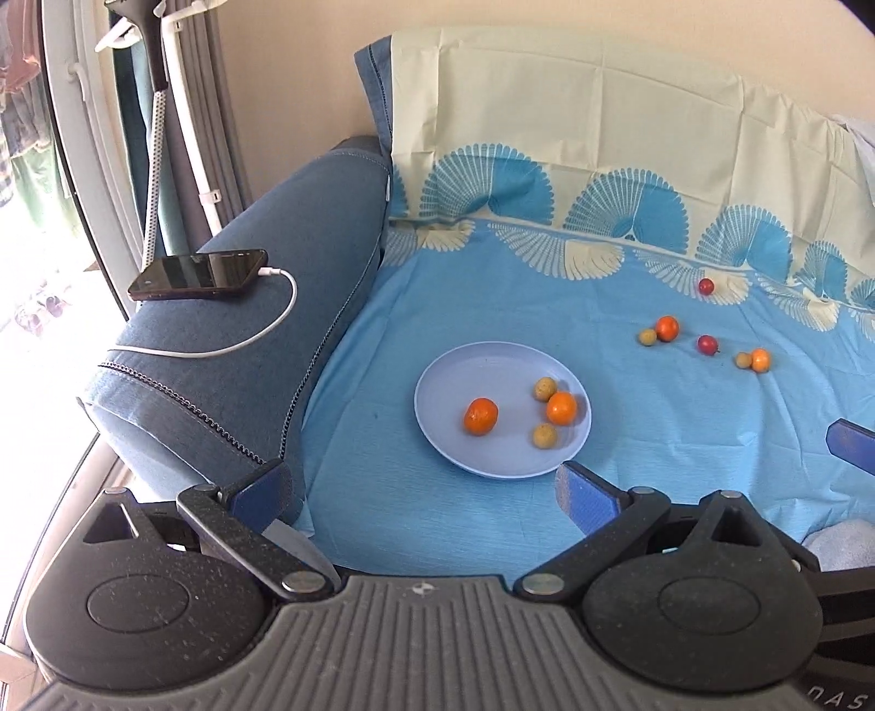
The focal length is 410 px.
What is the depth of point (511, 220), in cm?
73.2
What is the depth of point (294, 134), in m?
0.88
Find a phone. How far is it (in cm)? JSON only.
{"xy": [200, 274], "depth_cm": 37.0}
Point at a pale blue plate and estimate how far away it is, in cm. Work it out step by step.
Location: (438, 383)
Edge pixels: (414, 410), (591, 410)
Apparent size = 591 - 414 = 177 px
Real size ≈ 19.7 cm
Distance from the camera = focal length · real size / apparent size = 410 · 19.7 / 177 = 45.6 cm
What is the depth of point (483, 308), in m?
0.59
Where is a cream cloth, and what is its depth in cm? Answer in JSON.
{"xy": [602, 137], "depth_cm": 61.8}
